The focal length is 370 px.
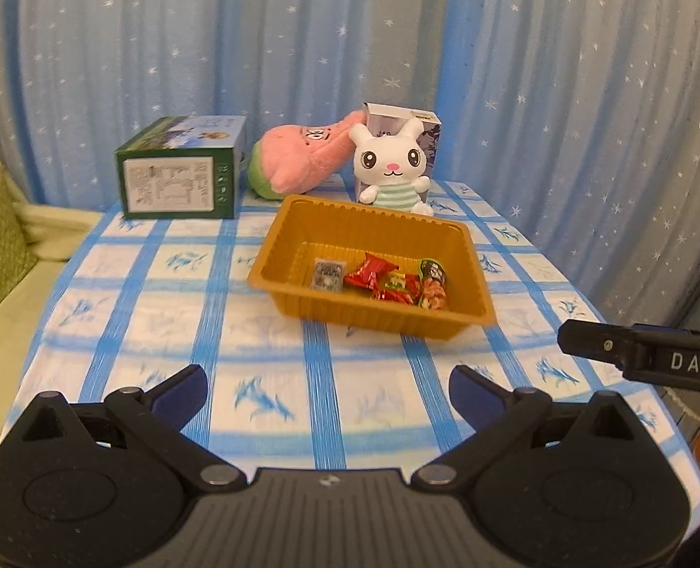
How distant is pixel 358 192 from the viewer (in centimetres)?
70.3

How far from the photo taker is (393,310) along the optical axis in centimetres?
38.0

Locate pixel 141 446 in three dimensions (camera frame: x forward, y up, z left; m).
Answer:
(0.066, -0.036, 0.045)

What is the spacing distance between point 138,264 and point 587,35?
1.06 meters

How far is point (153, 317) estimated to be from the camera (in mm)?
397

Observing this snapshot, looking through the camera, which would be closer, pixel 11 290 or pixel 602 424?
pixel 602 424

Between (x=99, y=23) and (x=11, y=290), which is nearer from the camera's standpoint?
(x=99, y=23)

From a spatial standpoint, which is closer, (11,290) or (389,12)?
(389,12)

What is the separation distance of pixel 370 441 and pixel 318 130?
21.92 inches

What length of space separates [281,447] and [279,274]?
8.60 inches

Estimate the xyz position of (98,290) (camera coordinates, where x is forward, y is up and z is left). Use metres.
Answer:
(0.411, -0.010, 0.331)

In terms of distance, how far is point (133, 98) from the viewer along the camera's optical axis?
797 mm

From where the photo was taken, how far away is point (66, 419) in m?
0.06

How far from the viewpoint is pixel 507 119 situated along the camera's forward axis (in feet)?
2.59

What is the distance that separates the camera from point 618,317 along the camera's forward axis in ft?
3.74

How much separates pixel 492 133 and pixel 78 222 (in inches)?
46.69

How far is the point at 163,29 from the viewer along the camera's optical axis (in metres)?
0.67

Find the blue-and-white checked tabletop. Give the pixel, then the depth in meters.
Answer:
(139, 312), 0.398 meters
